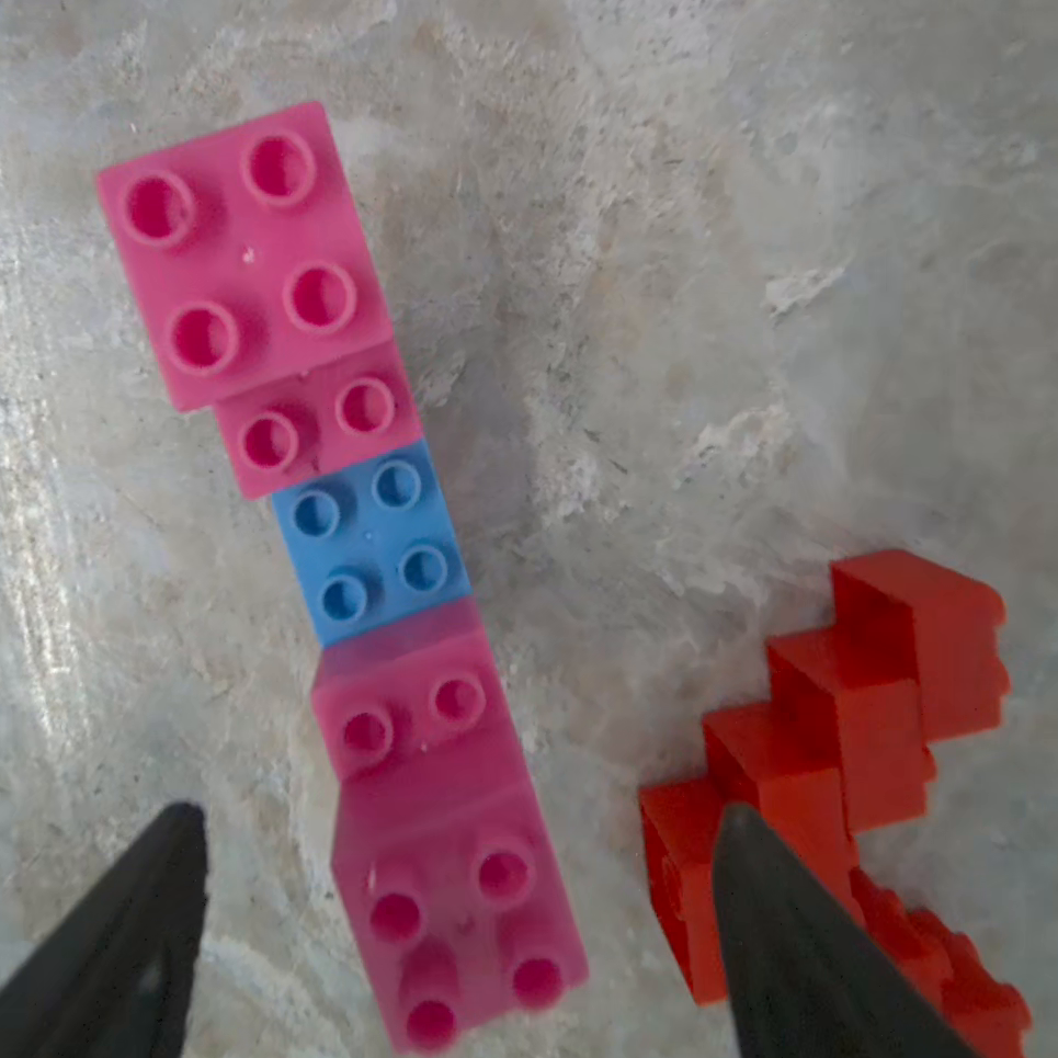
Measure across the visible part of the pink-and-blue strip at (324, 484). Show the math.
Actual size ≈ 12.5 cm
Opposite edges: (205, 137), (505, 1012)
Size in the image = √((505 - 205)² + (1012 - 137)²) = 925 px
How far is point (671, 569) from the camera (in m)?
0.190
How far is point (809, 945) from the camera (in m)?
0.070
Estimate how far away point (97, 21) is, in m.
0.165
